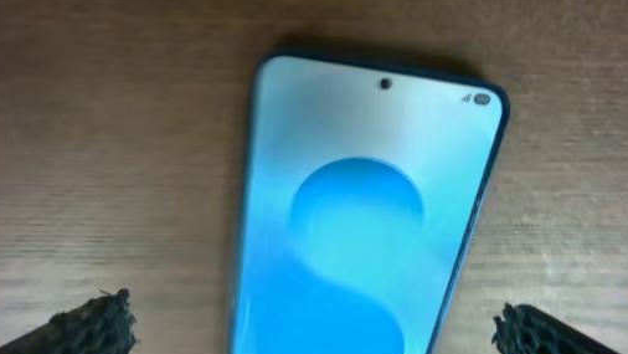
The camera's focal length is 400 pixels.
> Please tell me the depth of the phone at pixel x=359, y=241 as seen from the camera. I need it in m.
Its depth is about 0.136 m.
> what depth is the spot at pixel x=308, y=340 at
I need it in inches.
Around 5.9 in.
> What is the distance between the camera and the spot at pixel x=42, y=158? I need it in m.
It's 0.137 m away.
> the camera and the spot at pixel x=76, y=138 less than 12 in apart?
yes
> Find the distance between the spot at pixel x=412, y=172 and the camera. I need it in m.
Estimated at 0.128 m.
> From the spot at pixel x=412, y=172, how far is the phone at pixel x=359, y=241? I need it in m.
Somewhere around 0.029 m.
